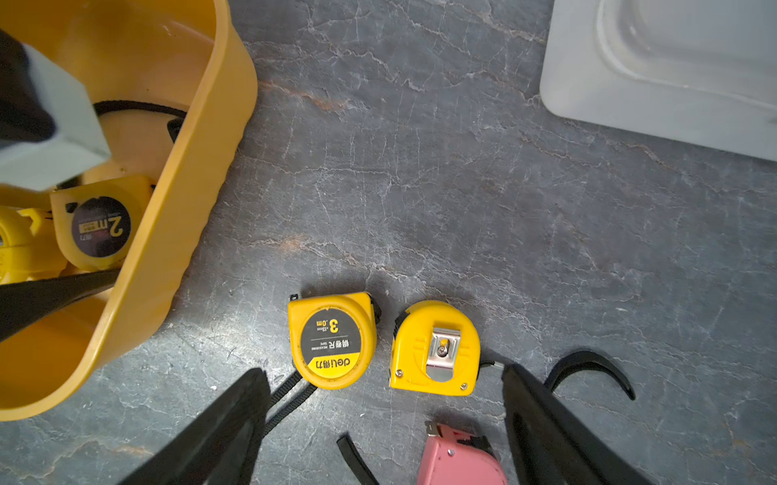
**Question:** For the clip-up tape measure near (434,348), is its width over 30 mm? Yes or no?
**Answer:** Yes.

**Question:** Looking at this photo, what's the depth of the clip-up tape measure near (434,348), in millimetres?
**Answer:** 178

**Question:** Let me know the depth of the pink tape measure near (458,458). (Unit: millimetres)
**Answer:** 183

